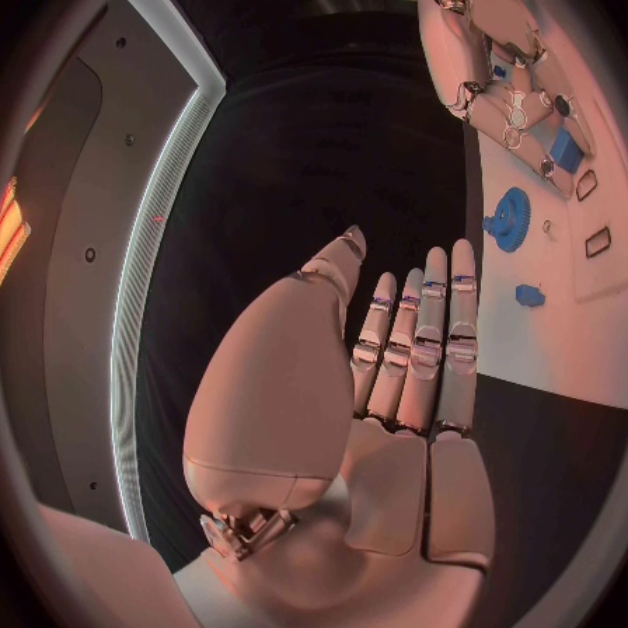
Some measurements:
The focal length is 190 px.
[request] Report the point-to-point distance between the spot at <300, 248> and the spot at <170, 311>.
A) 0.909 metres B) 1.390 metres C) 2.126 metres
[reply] A
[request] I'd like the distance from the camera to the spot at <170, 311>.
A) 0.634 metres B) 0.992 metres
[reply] B
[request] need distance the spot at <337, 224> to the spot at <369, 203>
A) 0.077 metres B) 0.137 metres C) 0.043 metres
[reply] B
